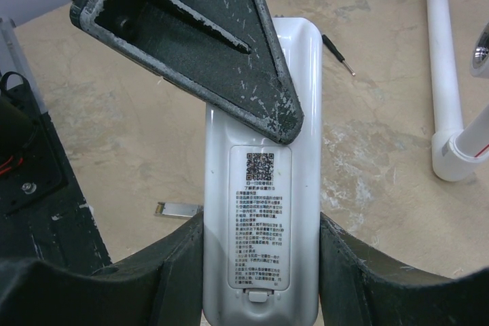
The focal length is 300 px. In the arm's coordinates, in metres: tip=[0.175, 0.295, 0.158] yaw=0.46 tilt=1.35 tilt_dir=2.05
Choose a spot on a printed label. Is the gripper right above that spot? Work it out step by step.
Printed label: pixel (261, 210)
Spot straight below the gripper: (262, 219)
Gap right in the picture ≈ 0.003 m
Gap up in the picture ≈ -0.009 m (as if seen from straight overhead; perspective puts the point's pixel above the landing spot)
Picture right, in the arm's axes = (cos(yaw), sin(yaw)) = (cos(0.46), sin(0.46)) = (0.896, 0.444)
Picture up, in the arm's axes = (-sin(yaw), cos(yaw)) = (-0.444, 0.896)
Move = gap right · picture right + gap up · picture up = 0.003 · (0.896, 0.444) + (-0.009) · (-0.444, 0.896) = (0.007, -0.007) m
New position = tip + move = (0.175, 0.295) + (0.007, -0.007) = (0.182, 0.288) m
Length of the move = √(0.007² + (-0.007)²) = 0.010 m
Lined up (within 0.02 m)? 0.010 < 0.02, so yes
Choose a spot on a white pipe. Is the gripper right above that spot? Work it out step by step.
White pipe: pixel (443, 75)
Spot straight below the gripper: (262, 219)
Gap right in the picture ≈ 0.190 m
Gap up in the picture ≈ 0.201 m
Picture right, in the arm's axes = (cos(yaw), sin(yaw)) = (cos(0.46), sin(0.46)) = (0.896, 0.444)
Picture up, in the arm's axes = (-sin(yaw), cos(yaw)) = (-0.444, 0.896)
Move = gap right · picture right + gap up · picture up = 0.190 · (0.896, 0.444) + 0.201 · (-0.444, 0.896) = (0.081, 0.264) m
New position = tip + move = (0.175, 0.295) + (0.081, 0.264) = (0.256, 0.559) m
Length of the move = √(0.081² + 0.264²) = 0.276 m
Lined up (within 0.02 m)? 0.276 ≥ 0.02, so no
